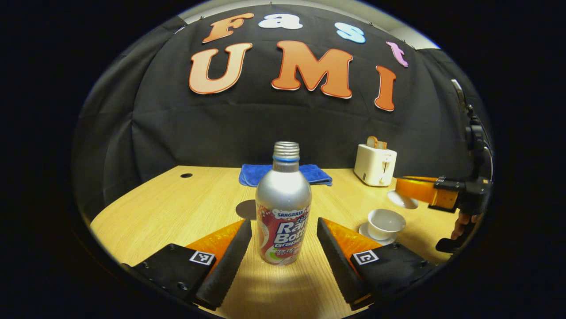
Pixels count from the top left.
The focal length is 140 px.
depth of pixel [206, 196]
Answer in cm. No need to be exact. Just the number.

33

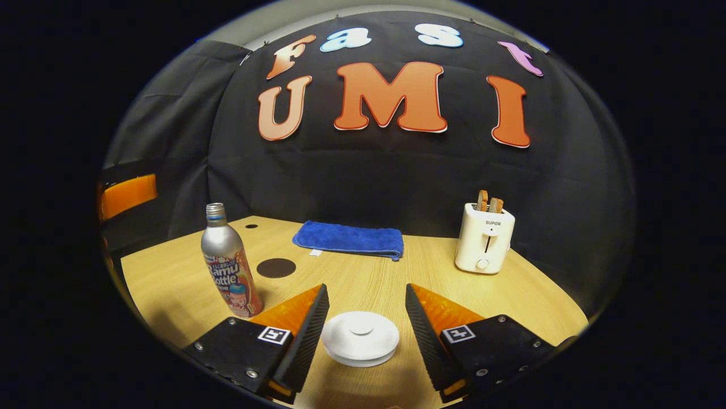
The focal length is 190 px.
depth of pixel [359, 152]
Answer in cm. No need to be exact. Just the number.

56

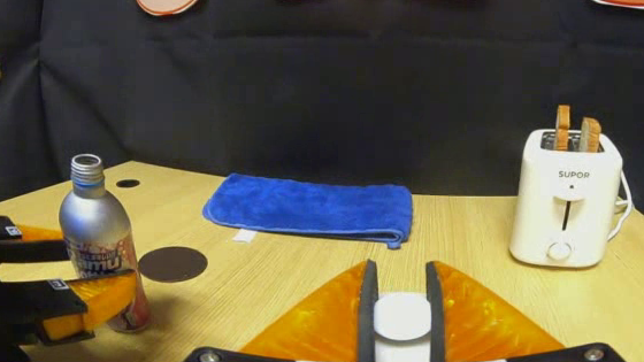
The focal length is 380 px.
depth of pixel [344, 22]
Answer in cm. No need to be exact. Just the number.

53

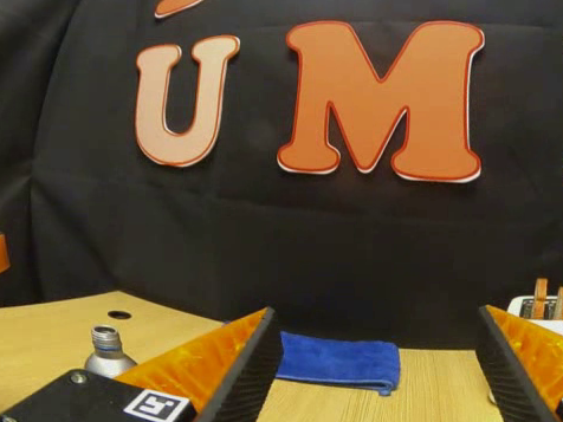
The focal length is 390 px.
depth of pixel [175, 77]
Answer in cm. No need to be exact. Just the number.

79

